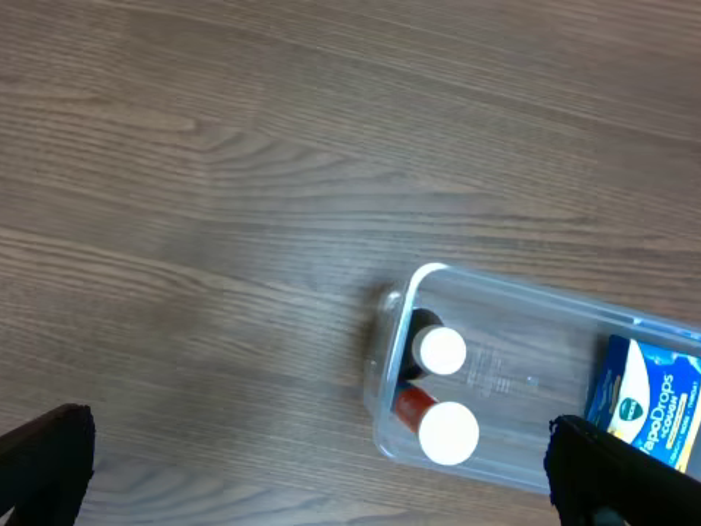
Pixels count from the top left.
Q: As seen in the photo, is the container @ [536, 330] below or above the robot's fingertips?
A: above
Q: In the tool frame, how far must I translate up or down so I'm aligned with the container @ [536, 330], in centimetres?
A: 16.8 centimetres down
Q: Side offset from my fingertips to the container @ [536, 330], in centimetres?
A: 19.5 centimetres to the right
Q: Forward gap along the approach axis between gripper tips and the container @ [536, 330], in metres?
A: about 0.284 metres
